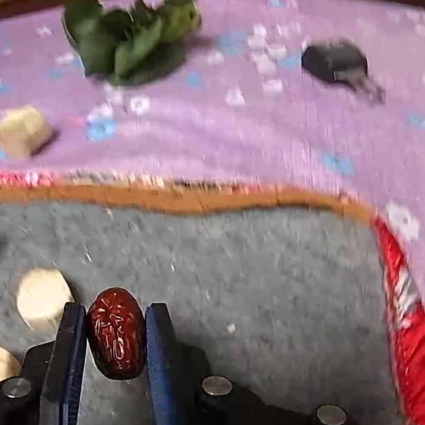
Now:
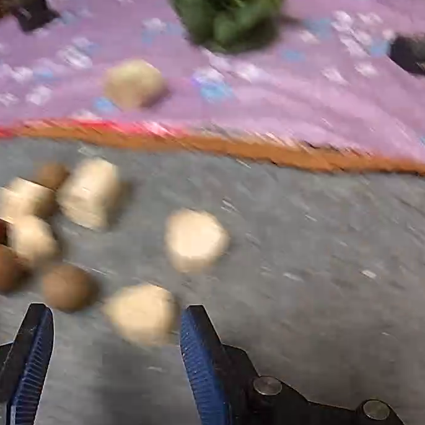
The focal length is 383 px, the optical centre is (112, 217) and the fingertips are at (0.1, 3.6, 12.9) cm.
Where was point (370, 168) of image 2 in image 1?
[247, 205]
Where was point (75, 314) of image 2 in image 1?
out of view
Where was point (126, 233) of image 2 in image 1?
out of view
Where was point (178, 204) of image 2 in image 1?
[37, 260]
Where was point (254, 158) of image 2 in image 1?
[121, 205]
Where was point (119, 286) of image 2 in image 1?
out of view
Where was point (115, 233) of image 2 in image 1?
out of view
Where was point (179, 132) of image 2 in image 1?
[52, 181]
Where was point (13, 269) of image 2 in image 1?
out of view
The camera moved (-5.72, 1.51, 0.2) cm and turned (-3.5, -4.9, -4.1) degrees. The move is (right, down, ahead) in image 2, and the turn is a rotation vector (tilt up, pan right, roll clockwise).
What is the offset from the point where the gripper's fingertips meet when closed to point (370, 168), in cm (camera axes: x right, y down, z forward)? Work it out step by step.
Match in image 1: (247, 205)
Lens distortion: too large to triangulate
Depth by eye ≈ 17.2 cm
Right of the camera ≈ 14.0 cm
Down from the camera ≈ -2.7 cm
From the fingertips = (right, down, depth) − fingertips = (14.0, -2.7, 17.2) − (0.1, 3.6, 12.9) = (13.9, -6.3, 4.3) cm
Would closing now pinch that exact spot? no
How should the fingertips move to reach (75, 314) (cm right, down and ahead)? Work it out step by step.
Match in image 1: out of view, so can't triangulate
Depth by eye ≈ 17.2 cm
Right of the camera = (x − centre x) × depth / focal length = (75 − 112) × 17.2 / 383 = -1.7 cm
Down from the camera = (y − centre y) × depth / focal length = (314 − 217) × 17.2 / 383 = 4.4 cm
From the fingertips = (right, down, depth) − fingertips = (-1.7, 4.4, 17.2) − (0.1, 3.6, 12.9) = (-1.8, 0.8, 4.3) cm
Would closing now pinch that exact spot? no
